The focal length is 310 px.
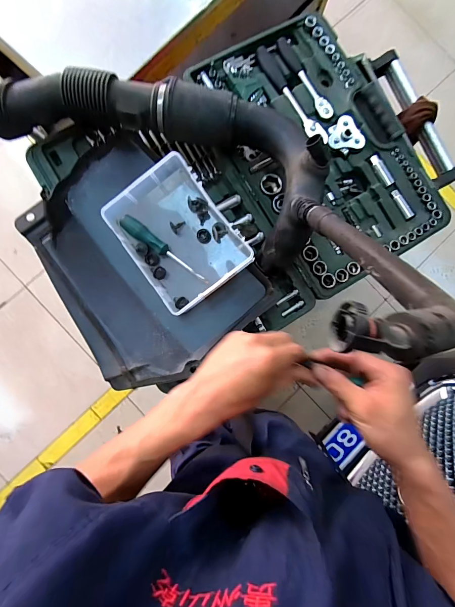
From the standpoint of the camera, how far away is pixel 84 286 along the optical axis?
51.4cm

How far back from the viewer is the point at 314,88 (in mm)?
620

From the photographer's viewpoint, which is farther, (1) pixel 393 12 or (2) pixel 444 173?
(1) pixel 393 12

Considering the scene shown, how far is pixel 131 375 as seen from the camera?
491 mm

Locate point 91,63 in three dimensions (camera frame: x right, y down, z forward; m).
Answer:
(-0.258, -0.454, 0.579)

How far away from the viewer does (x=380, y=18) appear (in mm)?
1553

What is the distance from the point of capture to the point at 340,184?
25.15 inches

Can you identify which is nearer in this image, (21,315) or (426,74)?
(21,315)

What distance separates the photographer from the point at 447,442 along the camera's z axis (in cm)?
73.0

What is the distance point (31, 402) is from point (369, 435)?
4.640 ft

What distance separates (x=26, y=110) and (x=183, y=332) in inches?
18.14

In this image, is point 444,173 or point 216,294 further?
point 444,173

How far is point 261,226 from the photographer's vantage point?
1.924ft

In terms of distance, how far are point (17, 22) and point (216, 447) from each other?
812mm

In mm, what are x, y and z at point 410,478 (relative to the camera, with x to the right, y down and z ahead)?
(175, 168, 292)

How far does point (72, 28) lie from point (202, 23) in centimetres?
25.5

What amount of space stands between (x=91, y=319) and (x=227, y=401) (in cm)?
31.0

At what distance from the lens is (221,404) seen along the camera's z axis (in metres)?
0.297

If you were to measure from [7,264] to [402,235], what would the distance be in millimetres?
1464

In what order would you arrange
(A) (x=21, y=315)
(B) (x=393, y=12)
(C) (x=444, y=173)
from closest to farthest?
(C) (x=444, y=173) → (A) (x=21, y=315) → (B) (x=393, y=12)

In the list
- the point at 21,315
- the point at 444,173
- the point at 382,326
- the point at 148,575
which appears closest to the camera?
the point at 382,326

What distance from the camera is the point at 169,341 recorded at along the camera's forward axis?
535 millimetres

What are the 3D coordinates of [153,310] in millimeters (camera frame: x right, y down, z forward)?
(-132, 12, 544)
